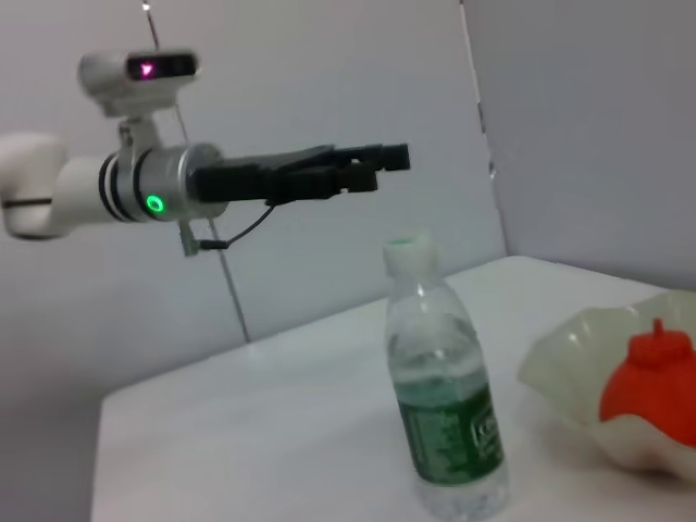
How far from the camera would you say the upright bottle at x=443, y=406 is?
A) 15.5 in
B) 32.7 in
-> A
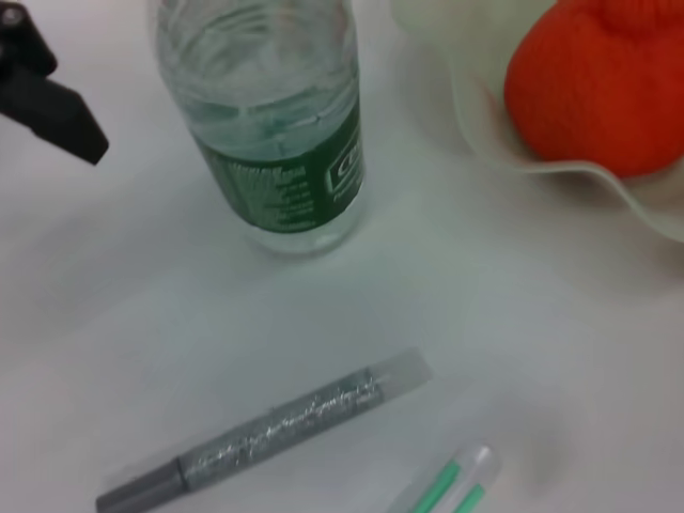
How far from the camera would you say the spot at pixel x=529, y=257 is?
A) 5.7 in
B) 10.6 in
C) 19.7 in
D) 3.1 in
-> B
